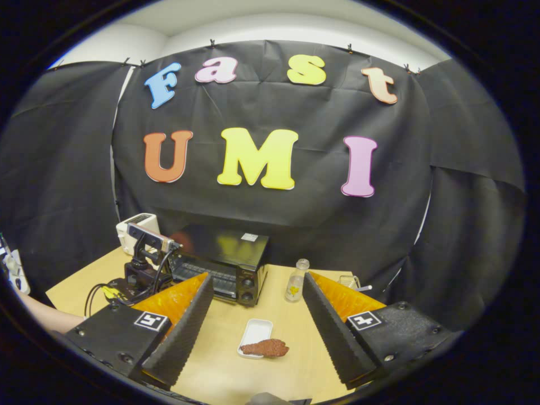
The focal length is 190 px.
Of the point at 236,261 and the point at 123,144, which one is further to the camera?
the point at 123,144

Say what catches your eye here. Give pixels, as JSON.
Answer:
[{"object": "food", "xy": [266, 348]}, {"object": "oven", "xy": [225, 270]}]

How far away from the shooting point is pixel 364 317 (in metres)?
0.064

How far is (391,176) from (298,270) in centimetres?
65.7

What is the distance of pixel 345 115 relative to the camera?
2.304ft

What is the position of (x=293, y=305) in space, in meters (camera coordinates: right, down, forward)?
(0.090, 0.394, 0.516)

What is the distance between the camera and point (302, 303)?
0.525 m

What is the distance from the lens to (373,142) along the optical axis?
69.3 cm

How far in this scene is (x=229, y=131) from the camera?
790 millimetres

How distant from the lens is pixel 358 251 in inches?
32.01

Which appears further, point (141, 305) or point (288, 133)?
point (288, 133)

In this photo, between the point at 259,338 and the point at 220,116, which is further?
the point at 220,116

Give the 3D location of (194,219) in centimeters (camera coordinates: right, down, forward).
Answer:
(-38.9, 9.7, 87.1)

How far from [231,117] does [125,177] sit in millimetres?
791

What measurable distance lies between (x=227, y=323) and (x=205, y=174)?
0.732 meters

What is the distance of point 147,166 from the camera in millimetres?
844

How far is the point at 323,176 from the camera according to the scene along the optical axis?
2.530 ft

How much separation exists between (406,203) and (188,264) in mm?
1056
